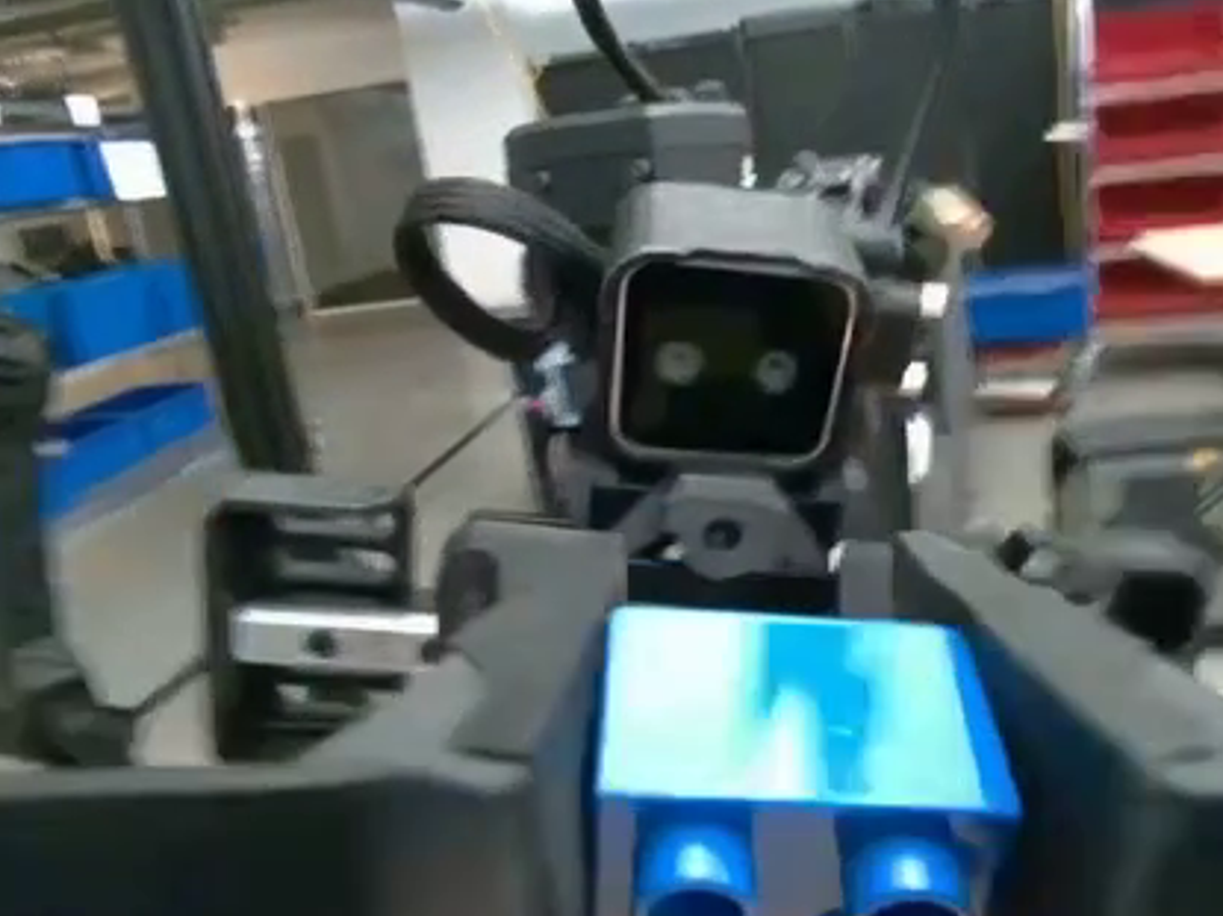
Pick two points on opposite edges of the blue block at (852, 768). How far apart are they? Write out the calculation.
True span ≈ 3.3 cm
Edge pixels: (596, 768), (1006, 768)
Span in the image = 1006 − 596 = 410 px
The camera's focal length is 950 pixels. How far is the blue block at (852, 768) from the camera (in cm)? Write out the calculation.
Depth = focal length × true span ÷ span in the image = 950 × 3.3 ÷ 410 = 7.6 cm
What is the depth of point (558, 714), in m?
0.068
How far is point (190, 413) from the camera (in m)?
3.953
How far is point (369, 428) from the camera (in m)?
4.365
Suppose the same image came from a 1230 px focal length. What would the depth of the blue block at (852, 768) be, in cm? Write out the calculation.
Depth = focal length × true span ÷ span in the image = 1230 × 3.3 ÷ 410 = 9.9 cm
